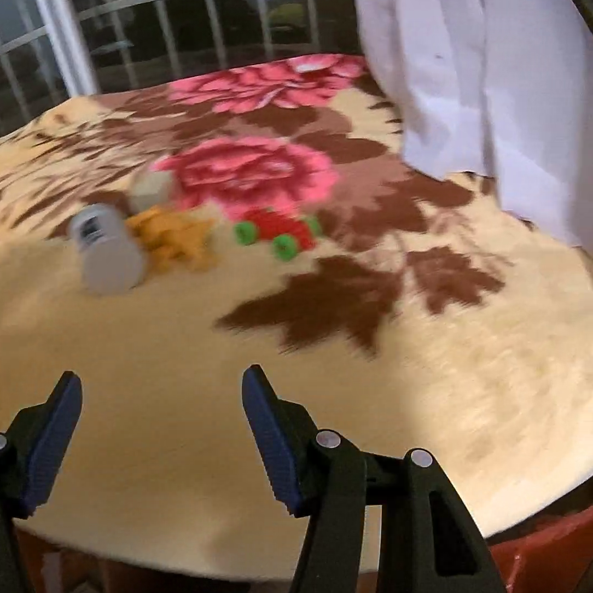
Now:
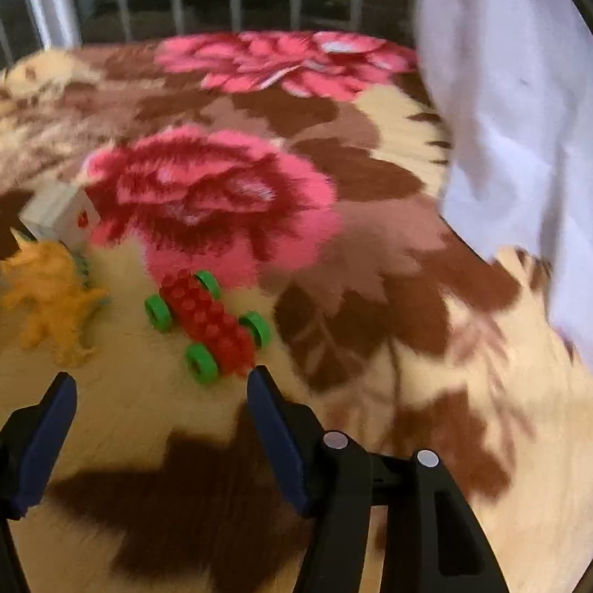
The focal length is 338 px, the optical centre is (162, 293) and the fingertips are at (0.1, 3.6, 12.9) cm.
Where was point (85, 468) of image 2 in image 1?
[241, 303]
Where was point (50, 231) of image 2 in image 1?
[158, 197]
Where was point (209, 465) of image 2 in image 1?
[315, 282]
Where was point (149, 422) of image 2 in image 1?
[269, 276]
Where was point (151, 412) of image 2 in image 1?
[267, 272]
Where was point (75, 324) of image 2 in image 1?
[201, 243]
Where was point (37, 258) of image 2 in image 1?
[158, 213]
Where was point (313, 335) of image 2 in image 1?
[343, 230]
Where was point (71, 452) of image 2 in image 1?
[227, 300]
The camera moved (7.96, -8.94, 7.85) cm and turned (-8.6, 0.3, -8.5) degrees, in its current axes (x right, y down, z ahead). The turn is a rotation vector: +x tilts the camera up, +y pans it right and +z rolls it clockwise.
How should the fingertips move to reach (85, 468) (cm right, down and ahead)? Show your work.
Same point in image 1: (241, 303)
Lens distortion: too large to triangulate
Depth ≈ 12.4 cm
Right of the camera ≈ -3.2 cm
Down from the camera ≈ 7.2 cm
Offset = (right, down, depth) - fingertips = (-3.2, 7.2, 12.4) - (0.1, 3.6, 12.9) = (-3.3, 3.6, -0.5) cm
Between the fingers? no
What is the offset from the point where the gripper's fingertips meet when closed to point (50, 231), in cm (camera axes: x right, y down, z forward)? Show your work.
Same point in image 1: (158, 197)
Lens distortion: small
With the camera's turn undone = (158, 197) rotated by (8.6, -0.3, 8.5) degrees = (175, 140)
Shift in x = 175 - 50 = 125 px
Pixels from centre = 175 - 162 = 13 px
Depth = (focal length × move right - pixels from centre × move ahead) / shift = (338 × 7.96 - 13 × 7.85) / 125 = (2690.48 - 102.05) / 125 = 2588.43 / 125 = 20.7 cm
Right of the camera ≈ -7.2 cm
Down from the camera ≈ -4.0 cm
Offset = (right, down, depth) - fingertips = (-7.2, -4.0, 20.7) - (0.1, 3.6, 12.9) = (-7.3, -7.6, 7.8) cm
Between the fingers? no
